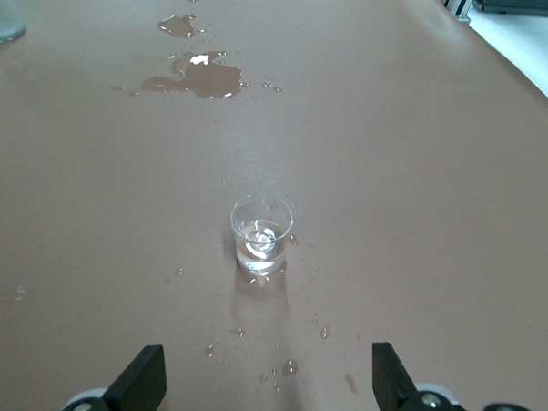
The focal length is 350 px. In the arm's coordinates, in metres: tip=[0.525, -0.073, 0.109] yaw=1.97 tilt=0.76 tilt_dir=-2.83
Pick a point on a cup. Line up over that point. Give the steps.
Cup: pixel (261, 219)
Going straight down, the gripper lands at: (265, 398)
Gap right in the image ≈ -0.008 m
Gap up in the image ≈ 0.165 m
Image right, in the arm's axes = (cos(yaw), sin(yaw)) = (cos(1.97), sin(1.97)) = (-0.389, 0.921)
Image up, in the arm's axes = (-sin(yaw), cos(yaw)) = (-0.921, -0.389)
Move = gap right × image right + gap up × image up = -0.008 × (-0.389, 0.921) + 0.165 × (-0.921, -0.389) = (-0.149, -0.072) m
Goal = tip + move = (0.525, -0.073) + (-0.149, -0.072) = (0.376, -0.145) m
Length of the move = √((-0.149)² + (-0.072)²) = 0.165 m
Lined up already (within 0.02 m)? 0.165 ≥ 0.02, so no
